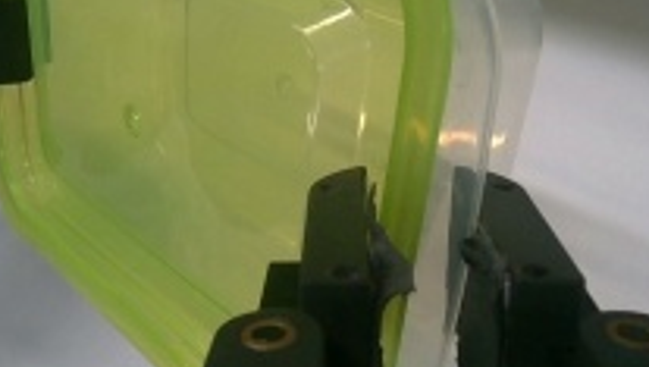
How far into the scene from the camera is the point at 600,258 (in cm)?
19.1

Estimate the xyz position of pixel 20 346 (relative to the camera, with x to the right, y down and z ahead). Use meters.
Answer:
(-0.146, 0.078, 0.332)

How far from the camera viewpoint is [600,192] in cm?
19.6

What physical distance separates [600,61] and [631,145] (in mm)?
30

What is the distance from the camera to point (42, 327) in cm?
32.6

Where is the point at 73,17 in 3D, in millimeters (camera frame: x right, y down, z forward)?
(-63, -42, 175)

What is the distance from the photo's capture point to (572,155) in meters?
0.205

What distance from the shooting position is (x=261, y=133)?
6.36 inches

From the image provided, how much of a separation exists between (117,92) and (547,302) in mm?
139

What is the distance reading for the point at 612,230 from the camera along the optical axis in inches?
7.51

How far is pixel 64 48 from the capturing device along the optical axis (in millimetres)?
179

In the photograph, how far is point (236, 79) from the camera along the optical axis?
0.162 metres
